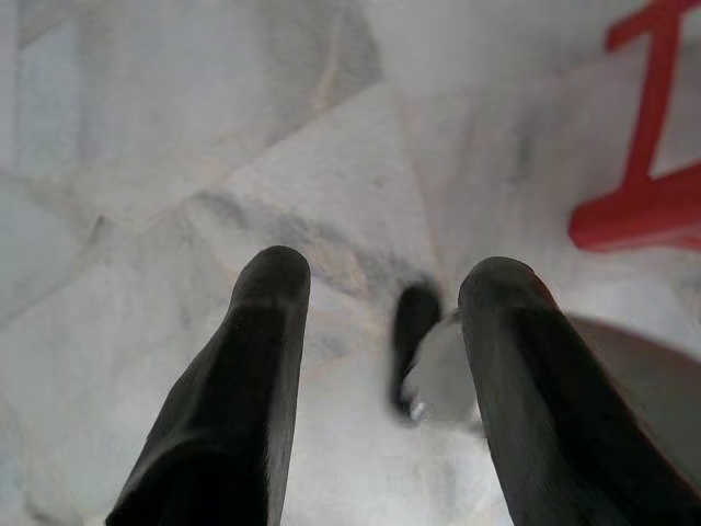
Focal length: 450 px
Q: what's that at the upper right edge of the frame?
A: It's part of a smooth red frame-like object, possibly the leg of a stool or chair.
Q: Where along the depth axis is the surface at (299,197), counting from the camera? Report lengths in meters. Roughly is fine. Tell me briefly.
A: About 0.67 metres from the camera.
Q: what is distance between the red stool leg at (646,143) and the surface at (428,259)
Report lengths in meters. Roughly is fine. Tell me briefly.
A: Estimated: 0.31 metres.
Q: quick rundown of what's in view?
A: Two dark gripper fingers, a pale stone-look floor, part of a red object, and a blurry grey rounded object with a dark piece by it.
Q: Say whether the red stool leg at (646,143) is located less than 0.22 metres from the camera that shot this. Return a boolean.
A: false
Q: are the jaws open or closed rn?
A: Open
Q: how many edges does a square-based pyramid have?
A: Eight
